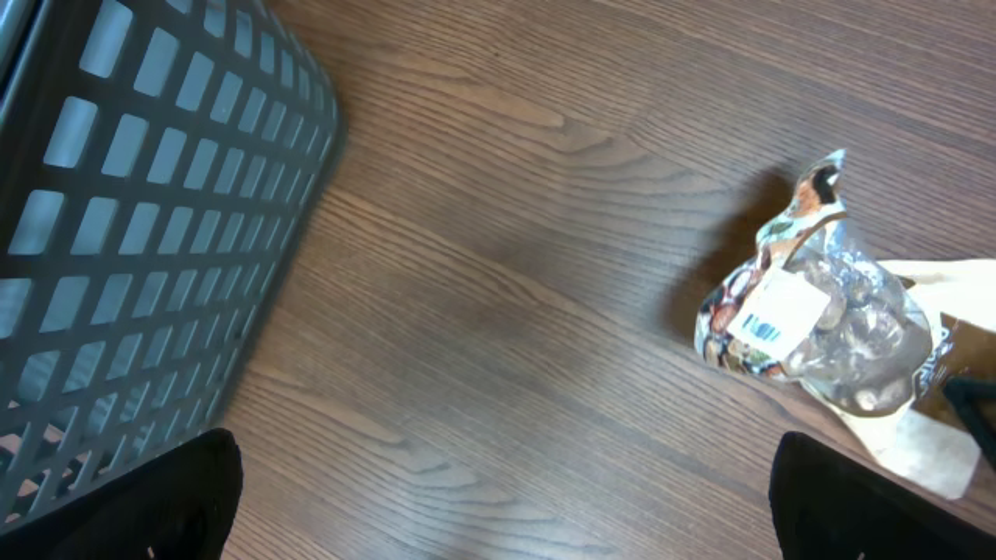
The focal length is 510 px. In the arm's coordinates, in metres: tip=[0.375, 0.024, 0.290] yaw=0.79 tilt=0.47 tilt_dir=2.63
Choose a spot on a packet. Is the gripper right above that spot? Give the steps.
Packet: pixel (834, 321)
Spot straight below the gripper: (550, 323)
Gap right in the picture ≈ 0.180 m
Gap up in the picture ≈ 0.010 m
Picture right, in the arm's axes = (cos(yaw), sin(yaw)) = (cos(0.79), sin(0.79)) = (0.704, 0.710)
Picture up, in the arm's axes = (-sin(yaw), cos(yaw)) = (-0.710, 0.704)
Move = gap right × picture right + gap up × picture up = 0.180 × (0.704, 0.710) + 0.010 × (-0.710, 0.704) = (0.120, 0.135) m
Target = tip + move = (0.375, 0.024) + (0.120, 0.135) = (0.495, 0.159) m
Distance to move = √(0.120² + 0.135²) = 0.181 m
Lined up (within 0.02 m)? 0.181 ≥ 0.02, so no
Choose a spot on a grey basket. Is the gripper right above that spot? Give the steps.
Grey basket: pixel (175, 129)
Spot straight below the gripper: (550, 323)
Gap right in the picture ≈ -0.172 m
Gap up in the picture ≈ 0.103 m
Picture right, in the arm's axes = (cos(yaw), sin(yaw)) = (cos(0.79), sin(0.79)) = (0.704, 0.710)
Picture up, in the arm's axes = (-sin(yaw), cos(yaw)) = (-0.710, 0.704)
Move = gap right × picture right + gap up × picture up = -0.172 × (0.704, 0.710) + 0.103 × (-0.710, 0.704) = (-0.194, -0.050) m
Target = tip + move = (0.375, 0.024) + (-0.194, -0.050) = (0.181, -0.026) m
Distance to move = √((-0.194)² + (-0.050)²) = 0.200 m
Lined up (within 0.02 m)? 0.200 ≥ 0.02, so no
